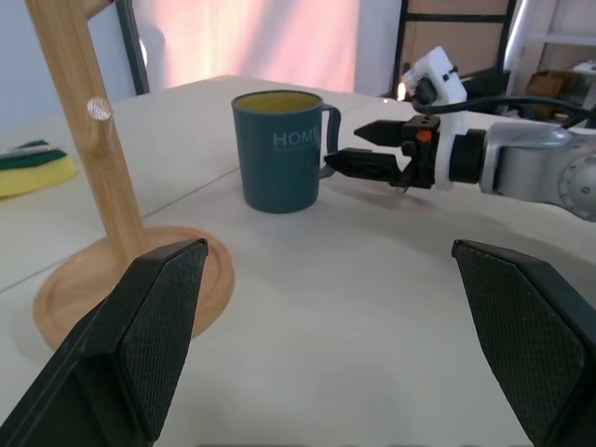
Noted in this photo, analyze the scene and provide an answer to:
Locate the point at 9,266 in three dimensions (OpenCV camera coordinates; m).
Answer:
(-0.233, 0.034, 0.292)

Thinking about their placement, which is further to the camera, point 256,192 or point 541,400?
point 256,192

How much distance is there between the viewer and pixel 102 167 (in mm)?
203

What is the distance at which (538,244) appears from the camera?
301 millimetres

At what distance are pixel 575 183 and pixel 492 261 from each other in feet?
0.762

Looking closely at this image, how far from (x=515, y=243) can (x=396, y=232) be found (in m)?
0.097

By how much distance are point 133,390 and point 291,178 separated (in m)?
0.276

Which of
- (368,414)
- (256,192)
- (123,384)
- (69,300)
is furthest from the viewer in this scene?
(256,192)

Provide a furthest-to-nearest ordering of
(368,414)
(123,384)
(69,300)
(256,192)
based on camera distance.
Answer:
(256,192), (69,300), (368,414), (123,384)

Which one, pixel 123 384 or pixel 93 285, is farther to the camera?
pixel 93 285

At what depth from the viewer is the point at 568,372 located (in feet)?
0.198

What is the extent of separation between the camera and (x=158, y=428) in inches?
2.79

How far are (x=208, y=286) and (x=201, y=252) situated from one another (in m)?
0.166

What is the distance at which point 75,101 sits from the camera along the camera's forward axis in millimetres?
182

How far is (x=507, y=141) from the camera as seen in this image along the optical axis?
11.09 inches

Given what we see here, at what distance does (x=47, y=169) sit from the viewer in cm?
39.6

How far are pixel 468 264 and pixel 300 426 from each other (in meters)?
0.133

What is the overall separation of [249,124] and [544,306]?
0.273 meters

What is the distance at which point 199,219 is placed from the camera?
1.138ft

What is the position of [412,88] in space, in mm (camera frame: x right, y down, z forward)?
(93, -111, 297)

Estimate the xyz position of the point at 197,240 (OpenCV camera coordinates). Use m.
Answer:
(-0.027, 0.004, 0.100)

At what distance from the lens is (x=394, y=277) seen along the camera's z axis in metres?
0.273
